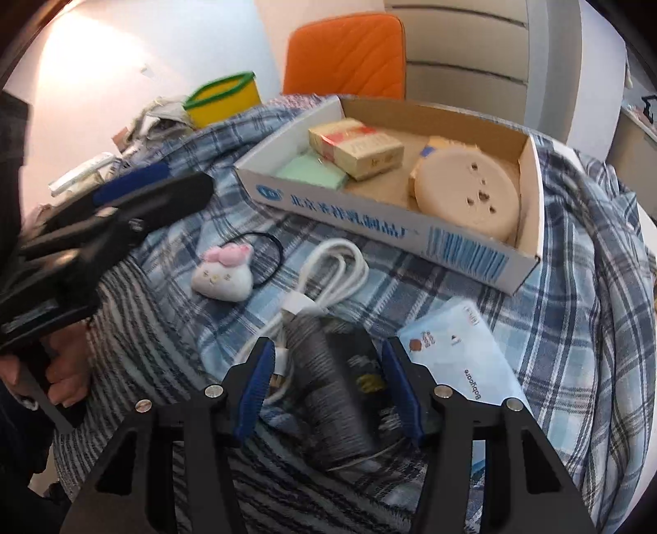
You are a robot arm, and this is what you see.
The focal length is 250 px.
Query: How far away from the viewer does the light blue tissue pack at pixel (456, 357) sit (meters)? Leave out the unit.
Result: 0.098
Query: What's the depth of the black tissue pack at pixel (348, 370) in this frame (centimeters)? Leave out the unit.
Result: 10.0
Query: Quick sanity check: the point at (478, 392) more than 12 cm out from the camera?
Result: nope
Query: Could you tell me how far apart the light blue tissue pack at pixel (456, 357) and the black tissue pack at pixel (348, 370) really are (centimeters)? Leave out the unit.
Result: 4.9
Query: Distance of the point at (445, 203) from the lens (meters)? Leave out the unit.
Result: 0.148
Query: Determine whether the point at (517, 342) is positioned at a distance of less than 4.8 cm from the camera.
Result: nope
